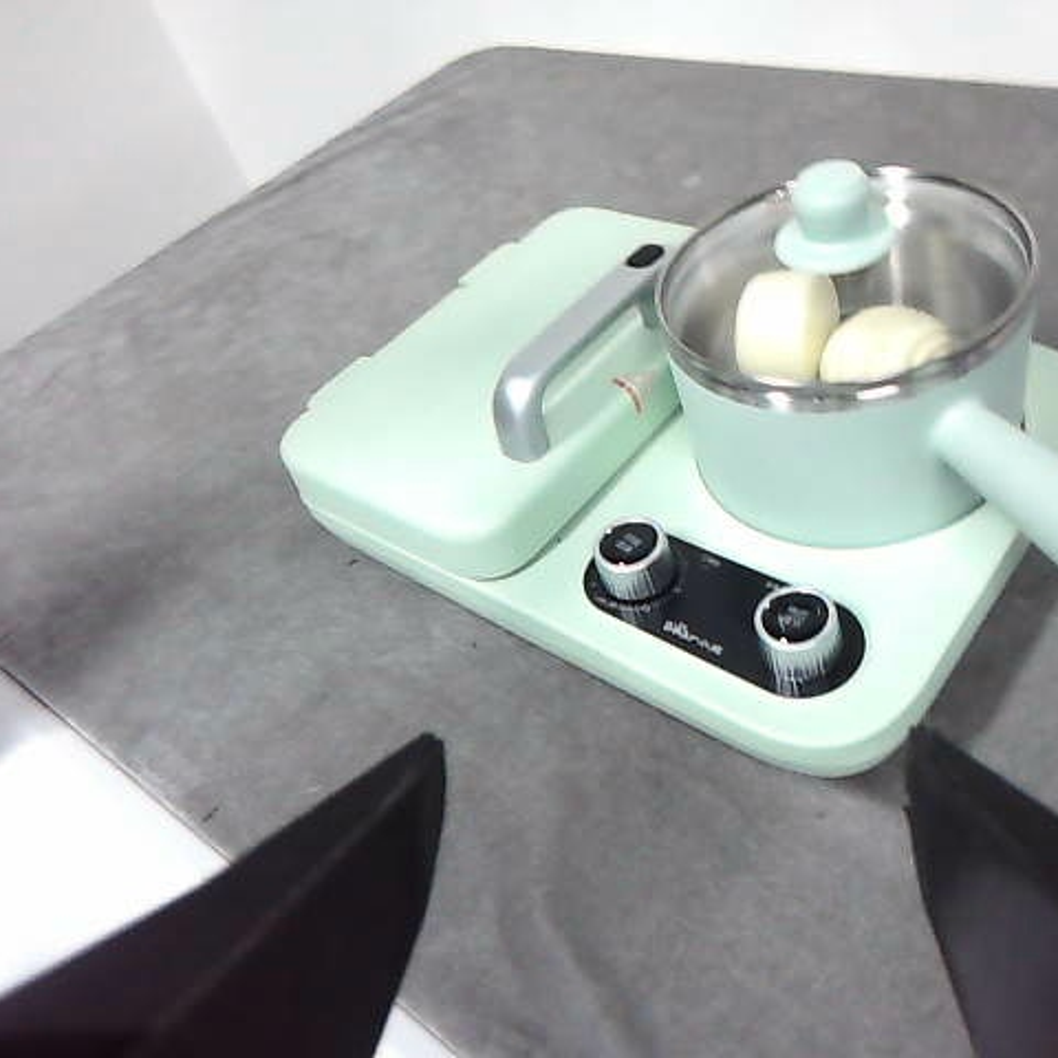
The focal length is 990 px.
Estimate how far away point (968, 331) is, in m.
0.445
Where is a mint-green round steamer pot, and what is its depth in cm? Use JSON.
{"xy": [860, 463], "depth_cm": 39.3}
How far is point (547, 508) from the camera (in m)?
0.460
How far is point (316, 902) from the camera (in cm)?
8.7
